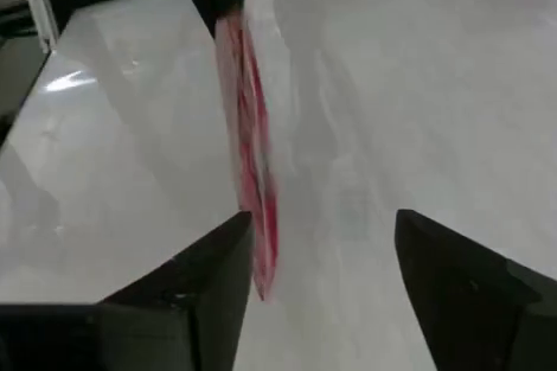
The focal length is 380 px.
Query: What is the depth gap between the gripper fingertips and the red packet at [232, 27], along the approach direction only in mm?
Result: 139 millimetres
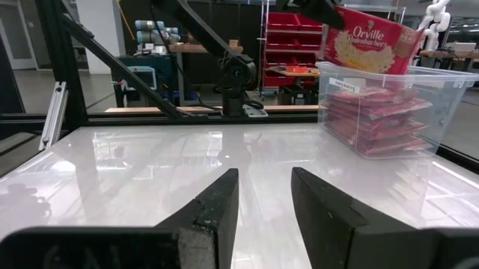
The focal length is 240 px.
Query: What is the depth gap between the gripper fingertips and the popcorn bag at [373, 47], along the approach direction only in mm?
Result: 333 millimetres
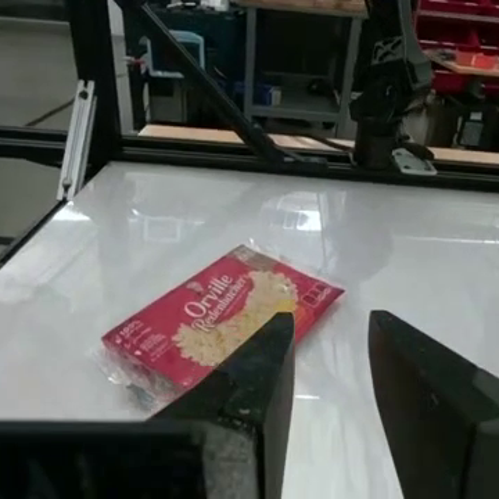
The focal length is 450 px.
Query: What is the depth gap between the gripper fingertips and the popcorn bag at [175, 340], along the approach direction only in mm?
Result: 163 millimetres
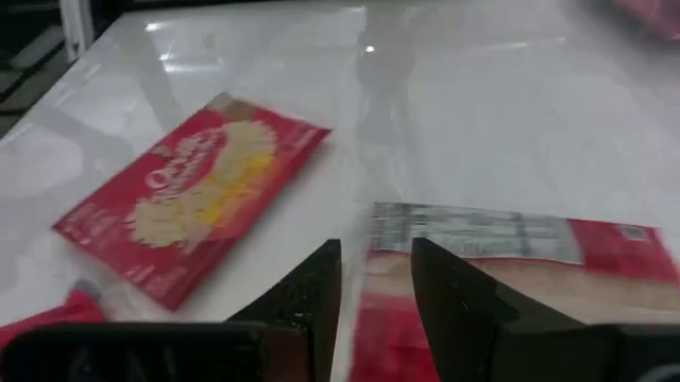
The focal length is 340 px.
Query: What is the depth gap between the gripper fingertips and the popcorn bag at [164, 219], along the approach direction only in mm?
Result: 89 millimetres
